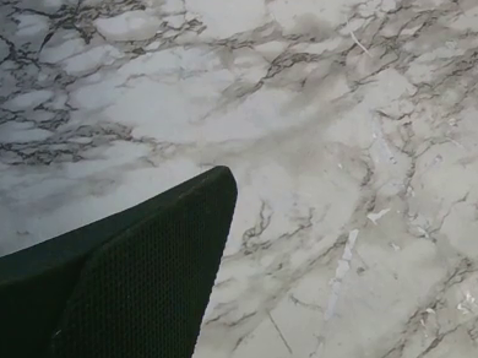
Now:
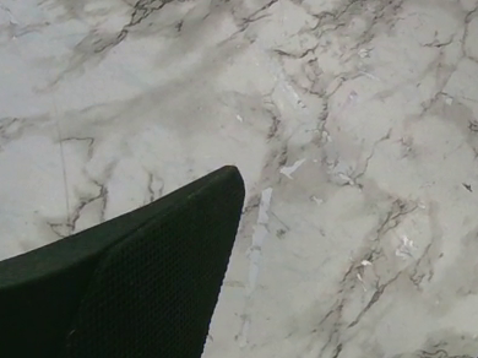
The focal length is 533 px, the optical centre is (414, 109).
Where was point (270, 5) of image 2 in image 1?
[378, 72]
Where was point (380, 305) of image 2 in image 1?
[437, 352]
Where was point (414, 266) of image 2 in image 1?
[473, 322]
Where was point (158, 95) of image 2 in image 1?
[279, 137]
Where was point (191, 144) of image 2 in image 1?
[299, 182]
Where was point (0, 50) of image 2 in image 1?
[170, 88]
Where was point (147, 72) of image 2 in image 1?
[273, 118]
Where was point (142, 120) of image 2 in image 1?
[264, 157]
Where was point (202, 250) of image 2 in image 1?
on the gripper
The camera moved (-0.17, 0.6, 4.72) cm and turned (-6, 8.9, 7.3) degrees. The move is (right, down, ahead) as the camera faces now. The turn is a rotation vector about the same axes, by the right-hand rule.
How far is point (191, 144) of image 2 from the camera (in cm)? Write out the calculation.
Match in image 1: (299, 182)
Lens distortion: small
Without the rotation = (299, 182) rotated by (6, -8.9, -7.3) degrees = (218, 148)
Shift in x = 218 - 191 = 27 px
Pixels from centre = 218 - 414 = -196 px
Depth = (focal length * move right - pixels from centre * move ahead) / shift = (533 * (-0.17) - (-196) * 4.72) / 27 = (-90.61 - (-925.12)) / 27 = 834.51 / 27 = 30.9 cm
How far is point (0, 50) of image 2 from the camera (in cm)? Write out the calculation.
Match in image 1: (170, 88)
Lens distortion: too large to triangulate
Estimated depth ≈ 27.8 cm
